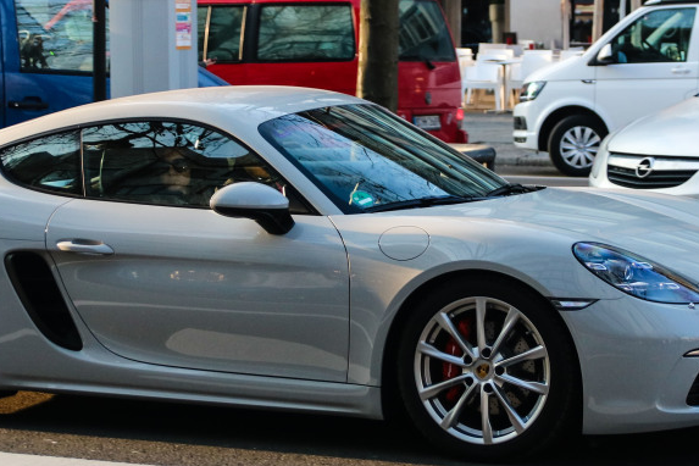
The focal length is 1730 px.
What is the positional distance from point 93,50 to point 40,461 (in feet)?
19.6

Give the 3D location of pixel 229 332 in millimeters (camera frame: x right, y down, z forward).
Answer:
(-427, 355, 6180)

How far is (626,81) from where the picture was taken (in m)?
17.3

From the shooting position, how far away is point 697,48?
55.7ft

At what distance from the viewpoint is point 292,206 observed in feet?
20.4

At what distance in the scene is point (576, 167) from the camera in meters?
17.6

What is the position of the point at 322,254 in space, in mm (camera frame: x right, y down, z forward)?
(-94, 74, 6035)

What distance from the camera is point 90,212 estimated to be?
6450 mm

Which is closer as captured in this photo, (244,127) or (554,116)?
(244,127)

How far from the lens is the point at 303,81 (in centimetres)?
1699

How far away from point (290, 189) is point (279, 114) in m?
0.45

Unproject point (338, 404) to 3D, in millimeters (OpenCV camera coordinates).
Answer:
(-38, 600, 6069)

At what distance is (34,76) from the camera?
11.5m

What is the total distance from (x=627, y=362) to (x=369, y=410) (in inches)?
36.9

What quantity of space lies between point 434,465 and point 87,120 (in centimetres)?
194

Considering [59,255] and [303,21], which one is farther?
[303,21]

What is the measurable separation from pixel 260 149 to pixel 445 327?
1.00 meters

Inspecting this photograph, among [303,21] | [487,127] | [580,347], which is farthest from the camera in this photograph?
[487,127]

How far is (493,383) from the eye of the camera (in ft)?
19.2

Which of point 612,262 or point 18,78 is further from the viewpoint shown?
point 18,78

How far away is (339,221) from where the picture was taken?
6.10 meters

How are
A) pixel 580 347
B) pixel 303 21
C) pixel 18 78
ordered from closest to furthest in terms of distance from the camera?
pixel 580 347, pixel 18 78, pixel 303 21

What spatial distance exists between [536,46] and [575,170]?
11.9 metres
